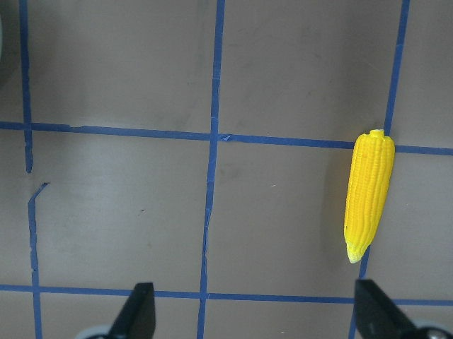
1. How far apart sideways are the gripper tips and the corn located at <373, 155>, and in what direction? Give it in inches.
6.6 in to the right
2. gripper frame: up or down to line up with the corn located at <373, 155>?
up
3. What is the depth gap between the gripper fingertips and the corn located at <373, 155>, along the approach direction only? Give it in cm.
26.0 cm
